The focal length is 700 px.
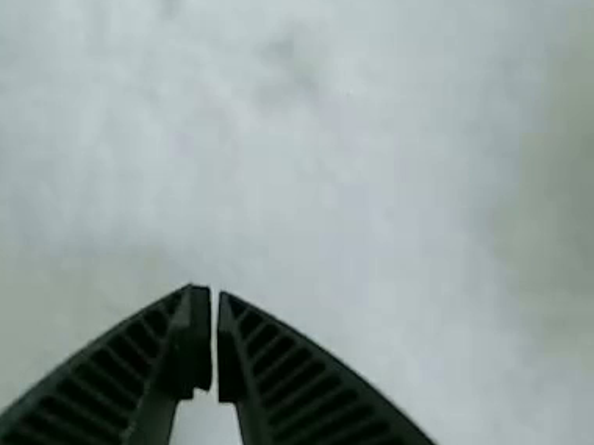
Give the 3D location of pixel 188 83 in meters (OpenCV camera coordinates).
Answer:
(-0.026, -0.034, 0.170)

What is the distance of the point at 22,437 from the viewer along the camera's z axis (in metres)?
0.092

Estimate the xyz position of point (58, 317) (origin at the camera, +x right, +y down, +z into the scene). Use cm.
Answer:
(-5.6, 2.2, 16.2)

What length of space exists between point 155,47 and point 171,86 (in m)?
0.011

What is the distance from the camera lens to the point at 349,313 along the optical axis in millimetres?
156

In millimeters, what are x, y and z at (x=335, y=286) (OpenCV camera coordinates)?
(8, 14, 157)

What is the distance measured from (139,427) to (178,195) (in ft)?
0.248

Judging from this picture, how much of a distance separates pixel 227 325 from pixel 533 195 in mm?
75

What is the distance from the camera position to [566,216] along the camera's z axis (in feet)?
0.510

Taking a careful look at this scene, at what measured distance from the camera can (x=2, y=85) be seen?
175 mm

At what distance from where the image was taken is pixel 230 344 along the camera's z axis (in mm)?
120

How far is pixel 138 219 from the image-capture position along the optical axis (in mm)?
164

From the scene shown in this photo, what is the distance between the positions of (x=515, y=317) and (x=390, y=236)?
31mm

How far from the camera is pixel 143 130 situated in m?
0.169

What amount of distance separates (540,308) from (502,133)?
39 mm

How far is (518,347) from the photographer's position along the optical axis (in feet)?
0.496

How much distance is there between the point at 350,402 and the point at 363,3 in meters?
0.102

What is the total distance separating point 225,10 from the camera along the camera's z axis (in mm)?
173
